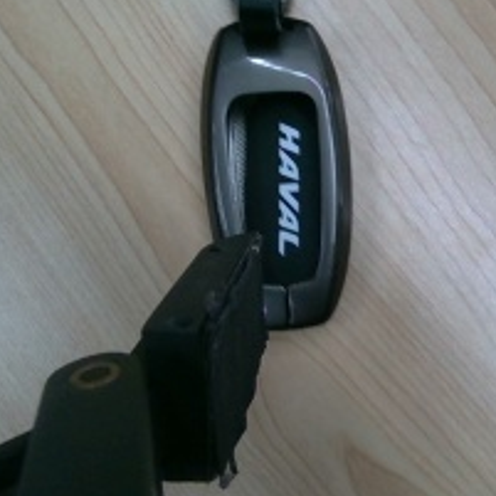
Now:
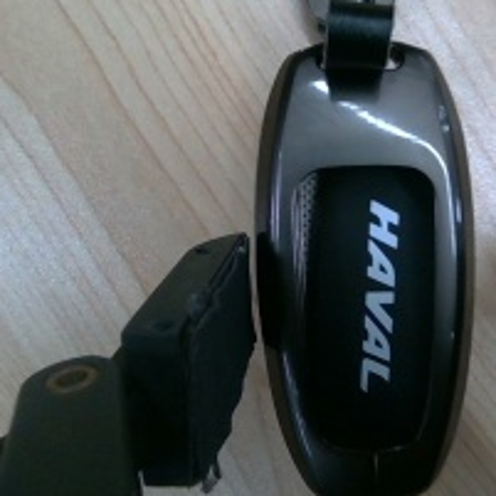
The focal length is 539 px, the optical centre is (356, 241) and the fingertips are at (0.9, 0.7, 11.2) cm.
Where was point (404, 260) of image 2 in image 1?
[305, 162]
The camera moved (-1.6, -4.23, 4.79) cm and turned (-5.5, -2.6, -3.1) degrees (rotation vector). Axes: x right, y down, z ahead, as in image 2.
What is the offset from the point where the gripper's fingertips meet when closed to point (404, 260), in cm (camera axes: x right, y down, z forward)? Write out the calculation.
Same point in image 1: (305, 162)
Lens distortion: small
Corrected for the turn = (305, 162) rotated by (5.5, 2.6, 3.1) degrees = (335, 107)
Disparity in y = 107 - 260 = -153 px
Pixels from centre = 107 - 241 = -134 px
Depth = (focal length · move down - pixels from centre · move ahead) / disparity = (539 · (-4.23) - (-134) · 4.79) / (-153) = (-2279.97 - (-641.86)) / (-153) = -1638.11 / (-153) = 10.7 cm
Right of the camera = (x - centre x) · depth / focal length = (404 - 356) · 10.7 / 539 = 1.0 cm
Down from the camera = (y - centre y) · depth / focal length = (260 - 241) · 10.7 / 539 = 0.4 cm
Offset = (right, down, depth) - fingertips = (1.0, 0.4, 10.7) - (0.9, 0.7, 11.2) = (0.1, -0.3, -0.5) cm
Between the fingers? yes
